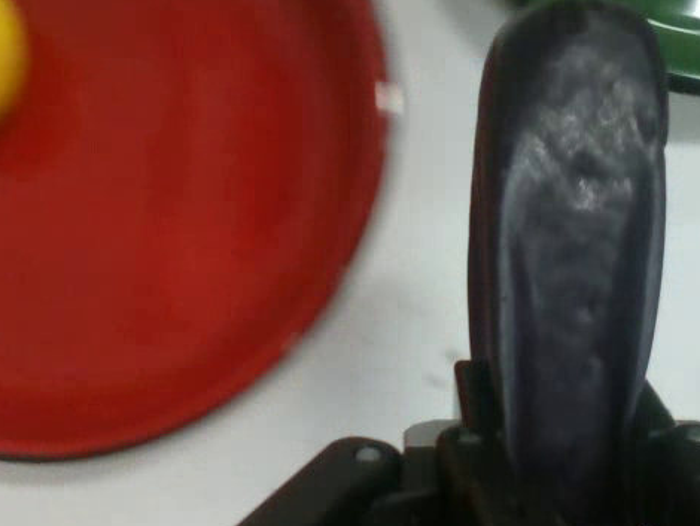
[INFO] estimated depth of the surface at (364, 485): 12.6 centimeters
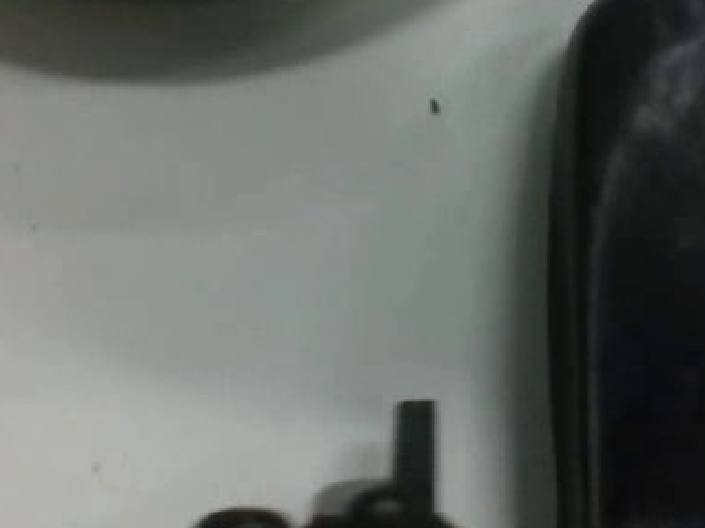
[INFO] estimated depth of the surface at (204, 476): 23.5 centimeters
